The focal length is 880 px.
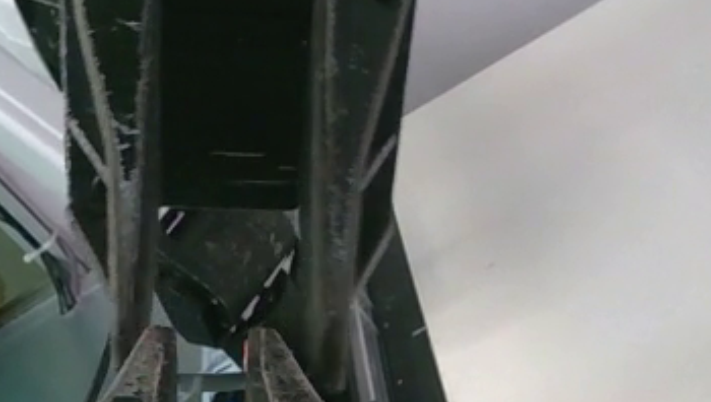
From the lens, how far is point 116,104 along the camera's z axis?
6.51 inches

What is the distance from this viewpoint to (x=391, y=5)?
7.12 inches

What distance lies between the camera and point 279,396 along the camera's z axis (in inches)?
4.21

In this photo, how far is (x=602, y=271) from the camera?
0.50 meters

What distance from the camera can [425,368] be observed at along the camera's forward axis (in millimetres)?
513

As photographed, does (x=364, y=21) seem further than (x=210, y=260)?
No

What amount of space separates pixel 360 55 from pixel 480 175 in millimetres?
461

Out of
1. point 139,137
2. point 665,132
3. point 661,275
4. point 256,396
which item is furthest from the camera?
point 665,132

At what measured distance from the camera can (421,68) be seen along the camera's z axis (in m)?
0.80

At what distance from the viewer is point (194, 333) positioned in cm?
49.1

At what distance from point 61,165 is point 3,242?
1.647 feet

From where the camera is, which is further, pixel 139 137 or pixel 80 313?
pixel 80 313

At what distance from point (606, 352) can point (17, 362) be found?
56.4 cm

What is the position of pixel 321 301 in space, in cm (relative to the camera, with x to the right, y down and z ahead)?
(-0.6, 1.8, 15.3)

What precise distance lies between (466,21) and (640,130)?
0.25 metres

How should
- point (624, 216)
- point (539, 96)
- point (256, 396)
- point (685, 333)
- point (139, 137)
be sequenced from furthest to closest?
point (539, 96), point (624, 216), point (685, 333), point (139, 137), point (256, 396)

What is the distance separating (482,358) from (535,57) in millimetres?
296

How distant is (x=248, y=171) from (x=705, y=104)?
1.393 feet

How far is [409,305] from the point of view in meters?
0.56

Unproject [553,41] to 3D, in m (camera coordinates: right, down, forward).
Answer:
(0.149, -0.122, 0.711)

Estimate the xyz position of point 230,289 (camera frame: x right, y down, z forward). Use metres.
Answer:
(-0.068, 0.048, 0.465)

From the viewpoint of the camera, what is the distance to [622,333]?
0.46 meters

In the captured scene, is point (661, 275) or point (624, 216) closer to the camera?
point (661, 275)
